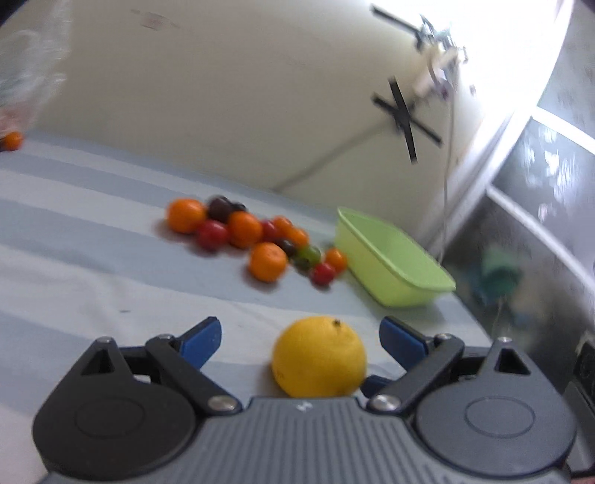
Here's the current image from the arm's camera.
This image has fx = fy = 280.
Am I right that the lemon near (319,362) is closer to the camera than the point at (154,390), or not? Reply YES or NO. NO.
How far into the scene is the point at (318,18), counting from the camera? Approx. 34.5 cm.
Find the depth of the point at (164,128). Approx. 39.4 cm.
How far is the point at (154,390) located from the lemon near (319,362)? Approx. 9.1 cm.
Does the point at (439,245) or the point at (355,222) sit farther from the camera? The point at (439,245).
